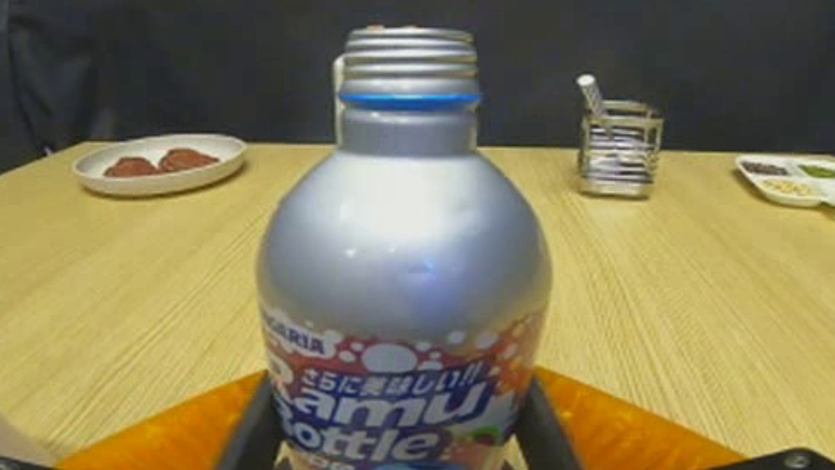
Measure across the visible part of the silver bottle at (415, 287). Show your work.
Real span ≈ 6.2 cm
Edge pixels: (259, 287), (550, 287)
Span in pixels = 550 - 259 = 291 px
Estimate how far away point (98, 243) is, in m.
0.46
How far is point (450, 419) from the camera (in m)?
0.11
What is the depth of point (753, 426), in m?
0.20
